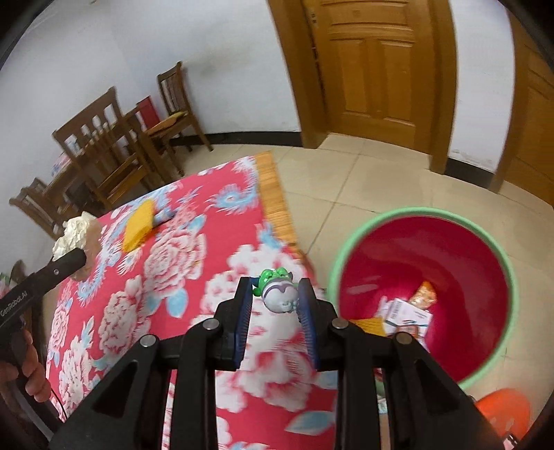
**Question:** Depth reading at the small white box @ (x=408, y=313) in centimetres? Answer in JSON.
**Answer:** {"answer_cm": 32.5}

**Question:** Depth reading at the orange wrapper @ (x=424, y=294) in centimetres? Answer in JSON.
**Answer:** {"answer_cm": 33.7}

**Question:** Depth reading at the surface at (x=211, y=205) in centimetres? Answer in JSON.
**Answer:** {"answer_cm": 33.2}

